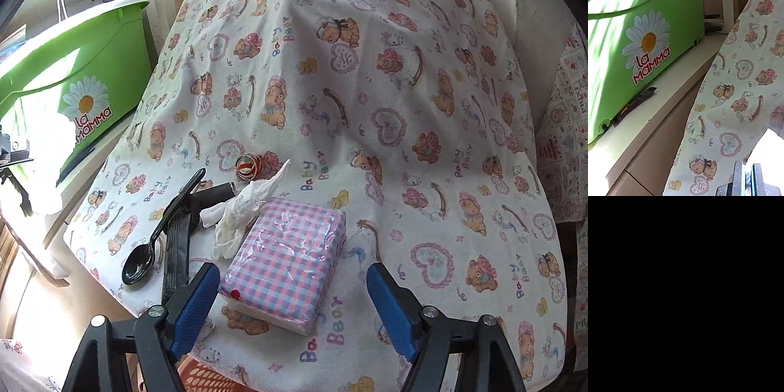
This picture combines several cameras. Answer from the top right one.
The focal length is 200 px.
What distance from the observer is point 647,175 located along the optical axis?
34.2 centimetres

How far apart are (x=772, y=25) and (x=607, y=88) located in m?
0.28

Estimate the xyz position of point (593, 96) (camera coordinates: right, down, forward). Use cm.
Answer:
(-14.3, -0.6, 27.6)

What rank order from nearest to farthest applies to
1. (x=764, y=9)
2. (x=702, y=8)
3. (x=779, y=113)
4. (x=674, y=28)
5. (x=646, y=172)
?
(x=779, y=113), (x=764, y=9), (x=646, y=172), (x=674, y=28), (x=702, y=8)

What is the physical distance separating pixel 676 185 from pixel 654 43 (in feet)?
0.79

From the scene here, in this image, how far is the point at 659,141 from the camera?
1.162 ft

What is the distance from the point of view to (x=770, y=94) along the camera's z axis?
249 millimetres

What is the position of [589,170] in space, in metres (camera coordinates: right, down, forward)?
(-0.163, 0.105, 0.270)

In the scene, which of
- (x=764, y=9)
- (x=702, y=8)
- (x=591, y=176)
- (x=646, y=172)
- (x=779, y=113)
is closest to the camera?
(x=779, y=113)

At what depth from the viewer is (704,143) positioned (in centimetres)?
26.5

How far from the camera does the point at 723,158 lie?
0.25 metres

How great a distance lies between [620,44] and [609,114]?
0.370ft

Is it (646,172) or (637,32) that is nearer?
(637,32)

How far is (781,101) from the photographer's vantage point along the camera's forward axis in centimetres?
23.8

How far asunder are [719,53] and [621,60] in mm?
171

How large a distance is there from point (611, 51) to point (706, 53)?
0.748ft

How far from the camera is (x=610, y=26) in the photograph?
0.25m

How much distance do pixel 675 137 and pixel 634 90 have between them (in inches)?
4.91

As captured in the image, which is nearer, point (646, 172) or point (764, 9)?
point (764, 9)

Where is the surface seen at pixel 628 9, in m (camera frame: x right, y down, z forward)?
(-0.094, -0.131, 0.266)

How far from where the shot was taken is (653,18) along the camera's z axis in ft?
1.05

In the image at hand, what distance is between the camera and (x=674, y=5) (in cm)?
34.5

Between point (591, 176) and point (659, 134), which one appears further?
point (659, 134)
